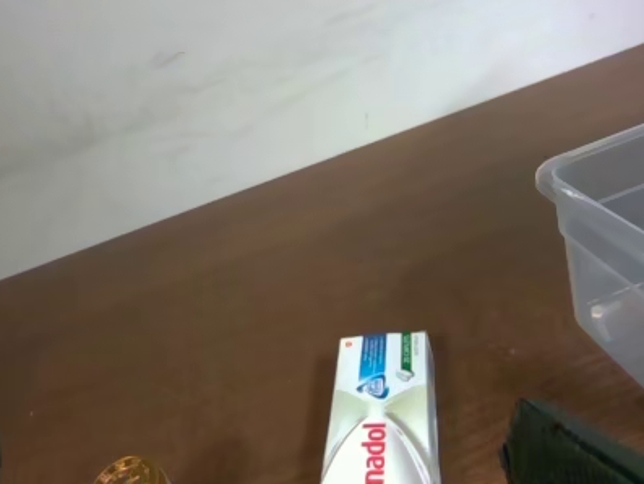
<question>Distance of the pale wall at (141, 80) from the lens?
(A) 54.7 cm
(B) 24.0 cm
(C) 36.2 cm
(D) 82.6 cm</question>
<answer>(A)</answer>
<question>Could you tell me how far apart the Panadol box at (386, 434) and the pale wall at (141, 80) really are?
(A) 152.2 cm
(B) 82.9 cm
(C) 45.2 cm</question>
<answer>(C)</answer>
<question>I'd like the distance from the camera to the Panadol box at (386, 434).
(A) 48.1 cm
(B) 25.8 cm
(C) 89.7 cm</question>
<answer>(B)</answer>
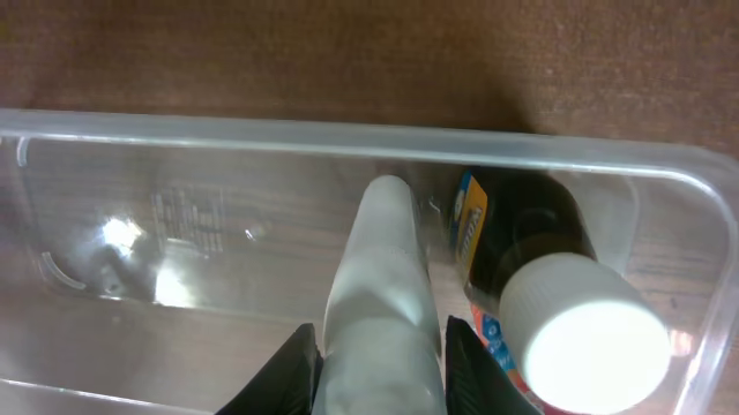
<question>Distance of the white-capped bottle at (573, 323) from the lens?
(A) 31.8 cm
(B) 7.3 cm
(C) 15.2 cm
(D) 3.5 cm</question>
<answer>(B)</answer>
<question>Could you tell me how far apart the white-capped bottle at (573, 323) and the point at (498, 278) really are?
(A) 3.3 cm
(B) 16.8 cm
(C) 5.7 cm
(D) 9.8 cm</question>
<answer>(A)</answer>
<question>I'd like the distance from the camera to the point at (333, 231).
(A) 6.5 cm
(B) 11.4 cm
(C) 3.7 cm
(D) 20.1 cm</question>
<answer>(D)</answer>
